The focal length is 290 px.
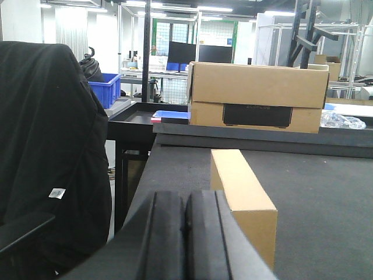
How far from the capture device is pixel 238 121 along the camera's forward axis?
1045mm

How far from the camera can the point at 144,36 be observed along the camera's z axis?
6.601ft

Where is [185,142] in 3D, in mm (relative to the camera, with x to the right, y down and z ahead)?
(16, 56, 1041)

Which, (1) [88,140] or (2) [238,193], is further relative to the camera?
(1) [88,140]

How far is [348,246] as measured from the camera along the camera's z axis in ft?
1.699

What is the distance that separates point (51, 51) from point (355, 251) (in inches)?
39.00

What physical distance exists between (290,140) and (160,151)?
467mm

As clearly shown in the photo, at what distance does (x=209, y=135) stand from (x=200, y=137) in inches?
1.38

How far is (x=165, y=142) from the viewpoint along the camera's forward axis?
1044 millimetres

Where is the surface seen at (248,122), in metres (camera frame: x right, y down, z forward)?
(0.251, -0.018, 1.048)

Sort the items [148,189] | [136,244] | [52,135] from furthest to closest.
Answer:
[52,135]
[148,189]
[136,244]

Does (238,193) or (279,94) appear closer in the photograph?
(238,193)

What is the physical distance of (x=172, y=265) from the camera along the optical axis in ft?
0.227

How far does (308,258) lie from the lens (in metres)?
0.479

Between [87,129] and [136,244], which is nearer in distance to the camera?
[136,244]

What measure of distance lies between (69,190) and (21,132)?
239mm

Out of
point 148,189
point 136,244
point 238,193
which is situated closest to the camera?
point 136,244

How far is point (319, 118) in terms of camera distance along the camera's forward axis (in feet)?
3.428

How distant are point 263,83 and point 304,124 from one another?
224mm

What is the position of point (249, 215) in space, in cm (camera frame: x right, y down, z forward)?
(8.0, 10.2, 33.2)

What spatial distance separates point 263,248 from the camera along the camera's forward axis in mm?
341

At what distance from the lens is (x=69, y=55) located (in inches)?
37.36

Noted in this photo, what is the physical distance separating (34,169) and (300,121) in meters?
0.909
